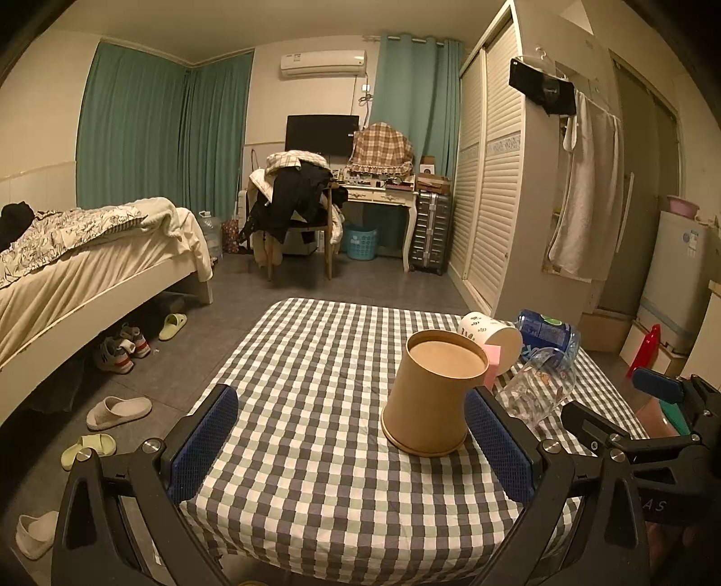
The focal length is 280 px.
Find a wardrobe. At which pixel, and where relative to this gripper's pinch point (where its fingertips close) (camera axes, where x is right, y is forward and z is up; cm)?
[491, 180], offset (93.5, 139.1, 88.3)

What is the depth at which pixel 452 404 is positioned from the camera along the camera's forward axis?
0.635ft

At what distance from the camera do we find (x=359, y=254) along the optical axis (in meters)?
2.60

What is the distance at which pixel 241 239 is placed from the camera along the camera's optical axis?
1.89m

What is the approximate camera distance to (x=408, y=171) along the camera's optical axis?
2.31 meters

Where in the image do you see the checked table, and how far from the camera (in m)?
(316, 473), 0.193 m

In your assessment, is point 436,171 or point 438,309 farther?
point 436,171

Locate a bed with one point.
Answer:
[90,271]

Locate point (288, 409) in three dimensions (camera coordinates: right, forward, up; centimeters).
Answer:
(-6.1, 25.7, -9.9)

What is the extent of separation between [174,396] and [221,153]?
9.669ft

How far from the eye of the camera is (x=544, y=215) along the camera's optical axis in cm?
104.2

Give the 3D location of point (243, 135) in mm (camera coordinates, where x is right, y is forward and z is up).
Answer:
(-1212, 2532, 1966)

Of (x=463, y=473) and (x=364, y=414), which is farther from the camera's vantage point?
(x=364, y=414)

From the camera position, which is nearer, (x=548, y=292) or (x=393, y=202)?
(x=548, y=292)

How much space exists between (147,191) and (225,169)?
978mm

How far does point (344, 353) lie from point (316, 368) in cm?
5.1

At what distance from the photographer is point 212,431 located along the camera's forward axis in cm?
8.1

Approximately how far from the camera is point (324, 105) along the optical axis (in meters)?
2.25

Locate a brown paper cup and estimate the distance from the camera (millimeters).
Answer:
[433, 397], 195 millimeters

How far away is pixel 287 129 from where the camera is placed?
7.761 ft

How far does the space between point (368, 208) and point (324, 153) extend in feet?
2.36
